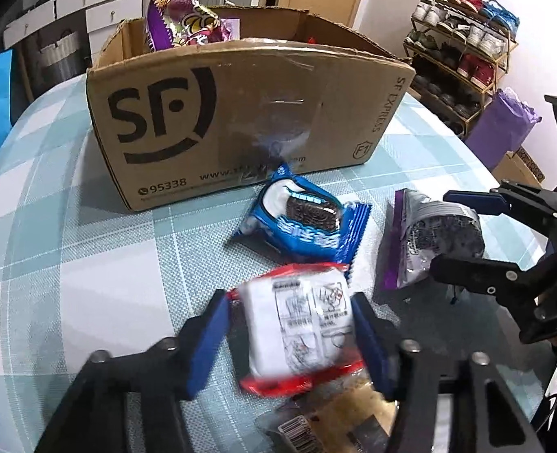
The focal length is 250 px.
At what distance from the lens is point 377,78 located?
5.19 inches

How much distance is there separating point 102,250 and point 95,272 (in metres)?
0.016

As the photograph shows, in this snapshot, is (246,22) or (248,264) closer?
(248,264)

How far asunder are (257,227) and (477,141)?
1479 millimetres

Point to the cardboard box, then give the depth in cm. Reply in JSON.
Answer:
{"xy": [236, 110], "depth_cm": 12.1}

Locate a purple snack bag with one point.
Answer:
(183, 24)

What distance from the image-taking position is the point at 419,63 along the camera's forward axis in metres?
1.269

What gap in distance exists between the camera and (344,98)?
140mm

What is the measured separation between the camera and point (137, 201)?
0.469ft

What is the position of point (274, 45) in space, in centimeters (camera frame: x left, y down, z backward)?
(0.3, -8.7, -9.8)

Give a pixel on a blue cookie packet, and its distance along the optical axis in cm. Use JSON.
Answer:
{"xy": [305, 228], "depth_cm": 13.5}

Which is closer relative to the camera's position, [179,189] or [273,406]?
[273,406]

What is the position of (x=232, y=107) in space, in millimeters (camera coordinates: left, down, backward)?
(24, -62, -118)

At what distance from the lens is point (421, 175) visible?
22.8 centimetres

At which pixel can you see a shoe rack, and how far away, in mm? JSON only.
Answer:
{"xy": [460, 57], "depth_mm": 918}

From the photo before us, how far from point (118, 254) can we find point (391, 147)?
0.892 ft

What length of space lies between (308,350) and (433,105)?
5.620 feet

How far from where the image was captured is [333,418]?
0.088 metres

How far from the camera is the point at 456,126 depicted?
116.1 cm

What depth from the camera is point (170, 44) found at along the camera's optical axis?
0.318ft

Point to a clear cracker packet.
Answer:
(338,444)
